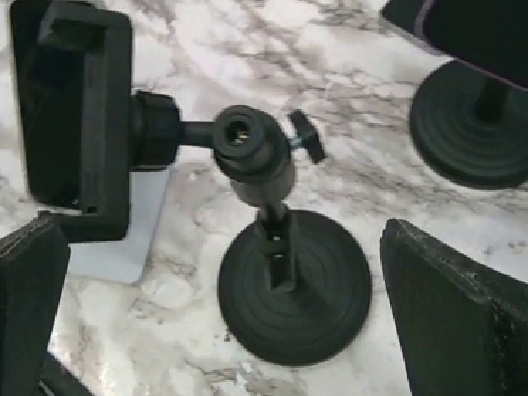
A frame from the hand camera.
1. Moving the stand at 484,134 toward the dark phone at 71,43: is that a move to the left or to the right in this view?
left
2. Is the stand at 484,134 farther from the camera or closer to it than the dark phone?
farther
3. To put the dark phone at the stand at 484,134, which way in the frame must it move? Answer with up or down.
down
